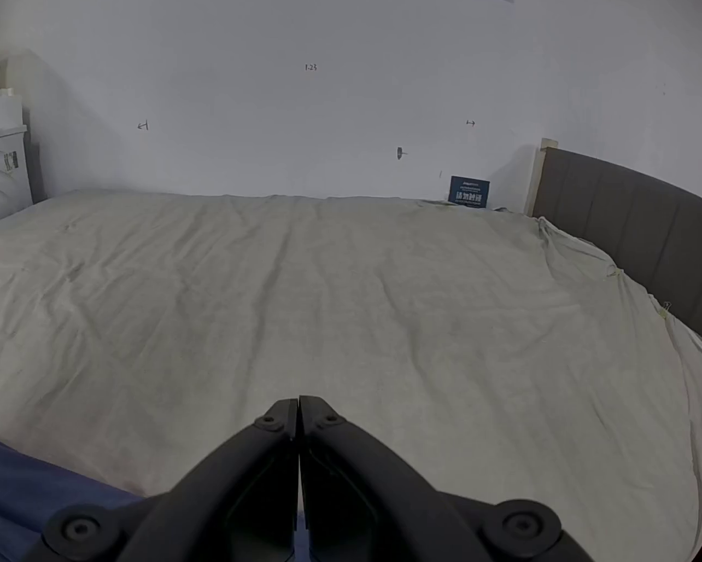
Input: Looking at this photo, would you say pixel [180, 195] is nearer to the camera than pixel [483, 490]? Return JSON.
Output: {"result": false}
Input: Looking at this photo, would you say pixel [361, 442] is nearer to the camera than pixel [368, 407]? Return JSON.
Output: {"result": true}
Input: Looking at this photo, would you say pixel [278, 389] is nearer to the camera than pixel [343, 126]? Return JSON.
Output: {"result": true}
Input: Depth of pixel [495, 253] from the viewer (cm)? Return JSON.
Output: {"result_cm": 71.8}
